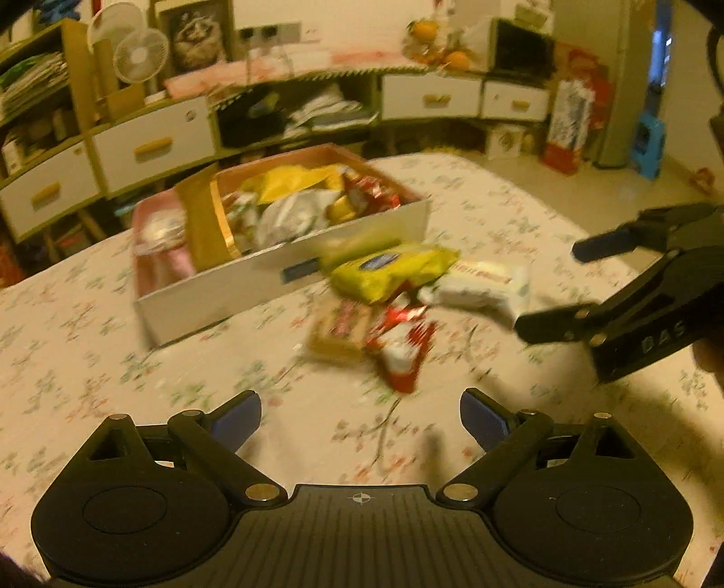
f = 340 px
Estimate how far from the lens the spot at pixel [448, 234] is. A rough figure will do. The depth is 13in.
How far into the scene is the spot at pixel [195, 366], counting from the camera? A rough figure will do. About 9in from the camera.
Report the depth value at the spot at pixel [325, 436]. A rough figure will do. Approximately 7in.
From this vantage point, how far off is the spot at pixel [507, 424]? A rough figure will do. Approximately 4in.
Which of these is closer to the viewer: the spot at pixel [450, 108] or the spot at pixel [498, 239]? The spot at pixel [498, 239].
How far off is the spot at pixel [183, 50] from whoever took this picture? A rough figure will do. Looks like 30in.
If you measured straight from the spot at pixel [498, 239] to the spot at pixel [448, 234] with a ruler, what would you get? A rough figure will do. ~2in
